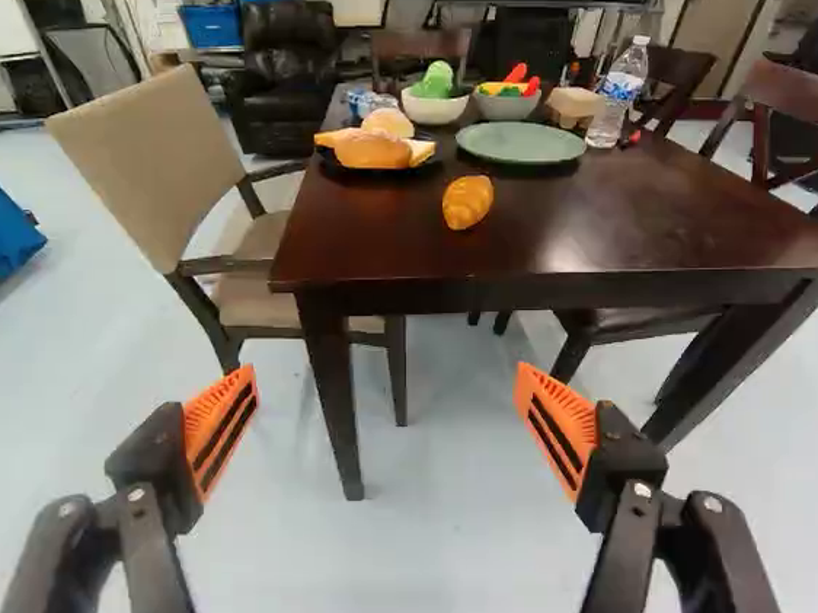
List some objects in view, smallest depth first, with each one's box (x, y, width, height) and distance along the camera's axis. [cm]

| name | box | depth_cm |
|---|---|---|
| bread | [442, 175, 51, 55] | 45.3 |
| bread | [333, 130, 79, 39] | 57.2 |
| black plate | [316, 131, 125, 47] | 63.8 |
| clear water bottle | [585, 35, 64, 114] | 64.0 |
| beige chair | [47, 66, 359, 359] | 64.4 |
| bread | [406, 140, 29, 27] | 65.5 |
| bread | [314, 128, 47, 21] | 66.2 |
| bread | [361, 108, 54, 30] | 71.5 |
| green plate | [456, 122, 131, 43] | 73.0 |
| green vegetable | [412, 61, 41, 38] | 80.7 |
| white bowl | [402, 87, 67, 38] | 81.0 |
| dark wooden chair | [633, 45, 83, 90] | 88.2 |
| dark wooden chair | [370, 28, 102, 67] | 124.4 |
| black leather armchair | [223, 0, 116, 157] | 243.4 |

